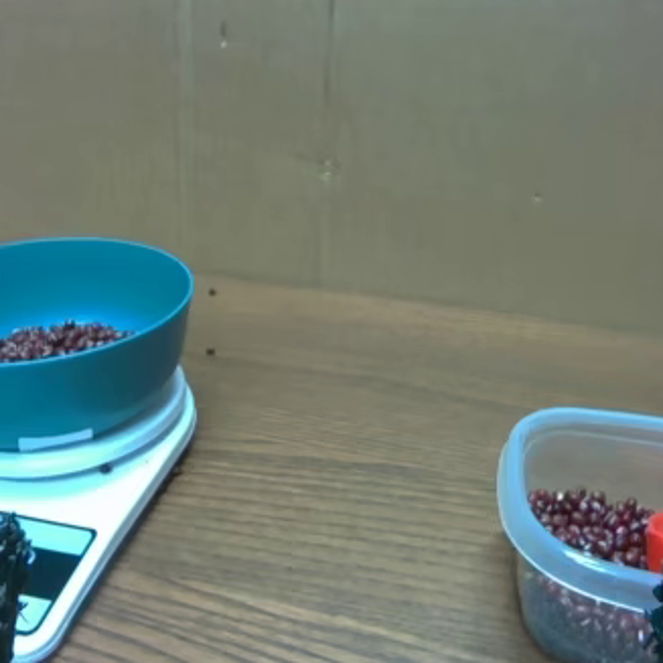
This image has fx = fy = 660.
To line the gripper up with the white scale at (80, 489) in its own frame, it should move 14.0 centimetres to the left and 15.0 centimetres down.
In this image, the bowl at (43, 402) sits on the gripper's left.
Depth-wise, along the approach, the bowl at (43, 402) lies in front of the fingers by 19.2 centimetres.
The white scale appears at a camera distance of 33.6 centimetres.
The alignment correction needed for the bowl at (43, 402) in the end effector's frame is 14.7 centimetres to the left and 9.5 centimetres down.
